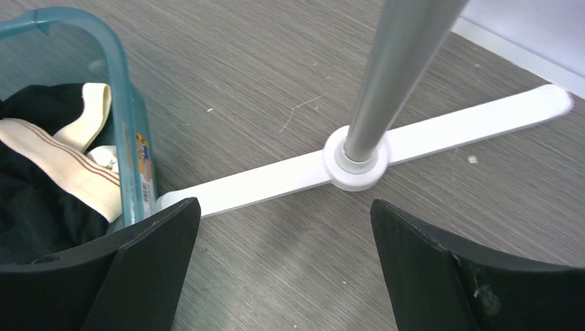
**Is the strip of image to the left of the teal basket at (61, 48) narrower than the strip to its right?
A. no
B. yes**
B

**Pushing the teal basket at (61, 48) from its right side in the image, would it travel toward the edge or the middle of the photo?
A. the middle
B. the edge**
B

